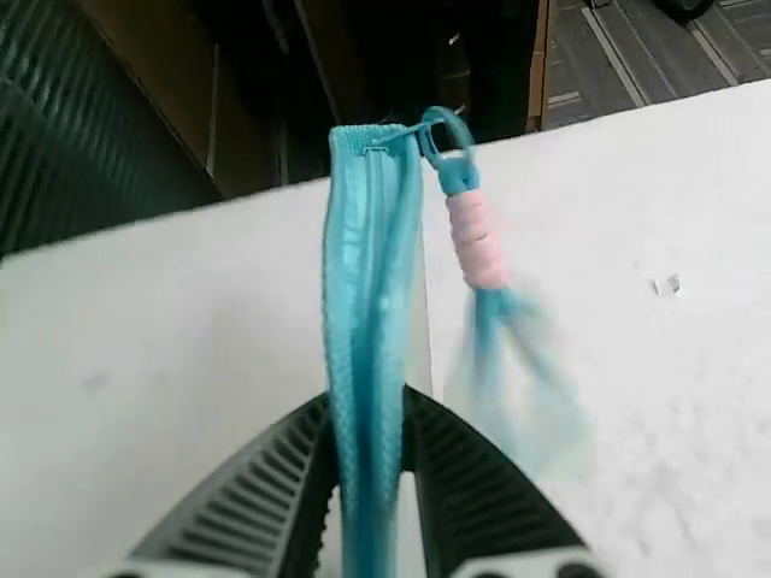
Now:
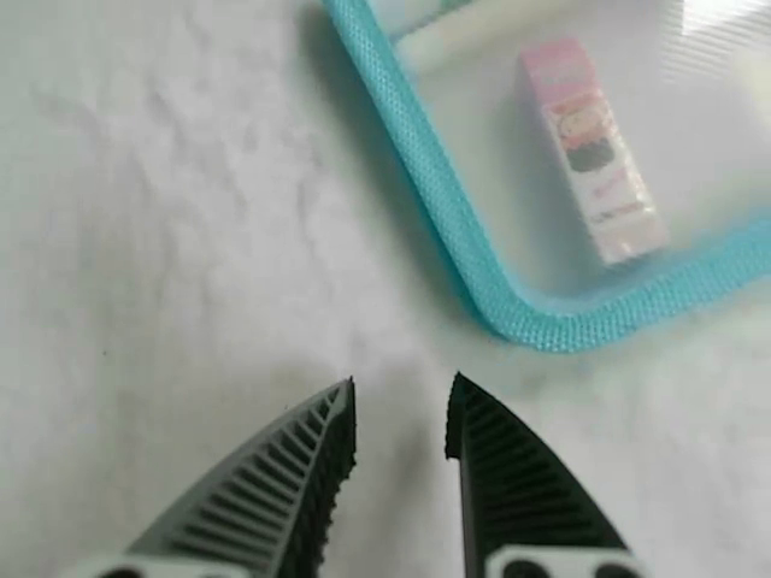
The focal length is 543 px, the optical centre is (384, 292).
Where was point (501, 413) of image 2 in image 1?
on the gripper
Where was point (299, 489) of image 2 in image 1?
on the gripper
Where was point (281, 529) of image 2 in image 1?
on the gripper
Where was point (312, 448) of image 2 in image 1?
on the gripper
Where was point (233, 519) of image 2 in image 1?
on the gripper
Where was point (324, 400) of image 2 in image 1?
on the gripper
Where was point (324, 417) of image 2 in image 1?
on the gripper
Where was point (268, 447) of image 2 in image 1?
on the gripper
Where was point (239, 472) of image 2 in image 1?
on the gripper
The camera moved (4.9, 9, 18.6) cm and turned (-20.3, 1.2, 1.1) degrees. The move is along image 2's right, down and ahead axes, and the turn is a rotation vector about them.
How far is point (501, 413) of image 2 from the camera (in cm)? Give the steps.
Same point in image 1: it moves with the camera, so can't triangulate
Estimated depth: about 11.2 cm
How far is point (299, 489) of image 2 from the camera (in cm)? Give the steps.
Same point in image 1: it moves with the camera, so can't triangulate
Estimated depth: about 9.6 cm
